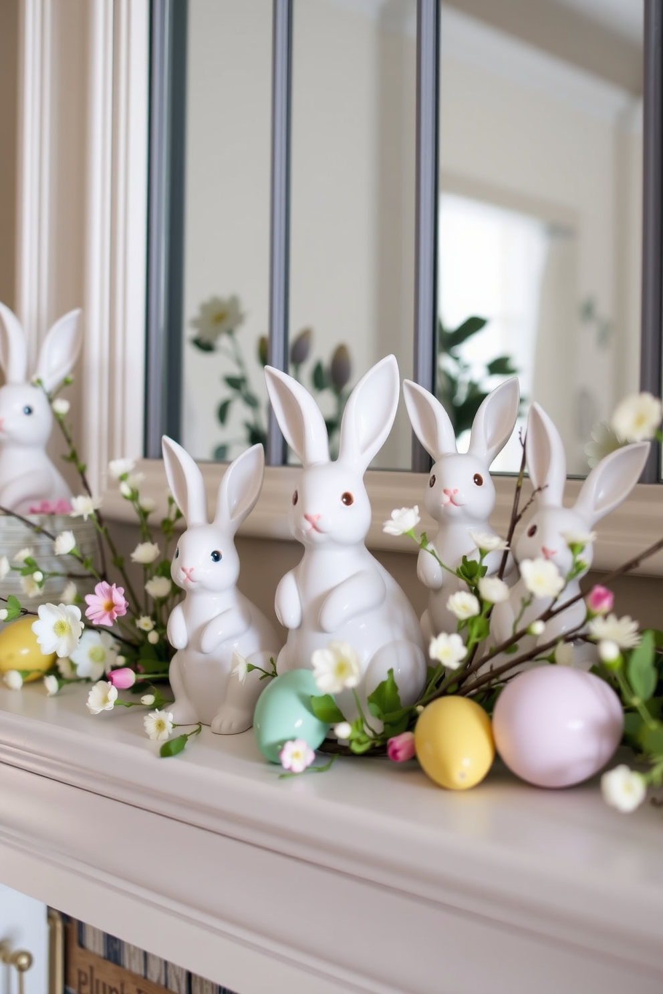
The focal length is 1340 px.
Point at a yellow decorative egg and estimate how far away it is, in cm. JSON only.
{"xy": [454, 743], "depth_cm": 78.9}
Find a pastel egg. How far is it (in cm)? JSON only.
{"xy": [557, 725], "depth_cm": 76.9}
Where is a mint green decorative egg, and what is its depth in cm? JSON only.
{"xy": [287, 714], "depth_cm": 83.6}
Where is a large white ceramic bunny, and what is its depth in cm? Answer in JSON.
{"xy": [340, 535], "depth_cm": 87.8}
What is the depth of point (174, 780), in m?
0.847
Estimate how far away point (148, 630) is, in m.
1.064
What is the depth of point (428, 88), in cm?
107.7
